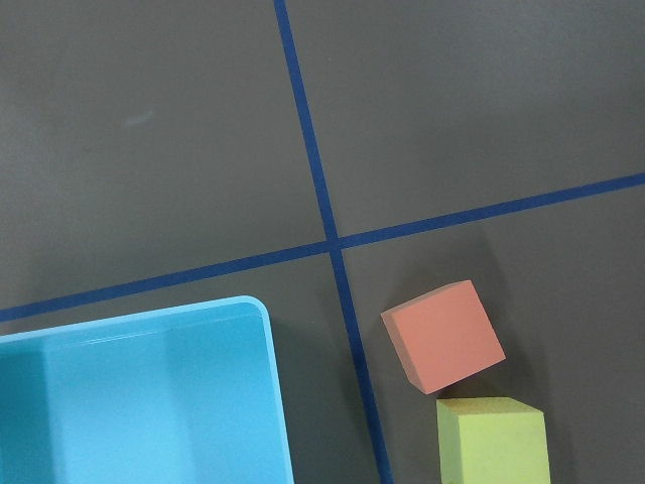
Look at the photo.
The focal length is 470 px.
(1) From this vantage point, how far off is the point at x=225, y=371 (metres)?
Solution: That's 0.381 metres.
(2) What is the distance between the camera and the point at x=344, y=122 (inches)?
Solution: Estimated at 16.2 inches.
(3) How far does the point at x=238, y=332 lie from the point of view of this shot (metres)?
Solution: 0.385 metres from the camera.
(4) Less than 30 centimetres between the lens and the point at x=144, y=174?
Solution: No.
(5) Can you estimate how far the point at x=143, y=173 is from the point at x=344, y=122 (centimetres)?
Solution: About 18.0 centimetres, straight-line.
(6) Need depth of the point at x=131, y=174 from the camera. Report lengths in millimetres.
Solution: Roughly 402 millimetres.
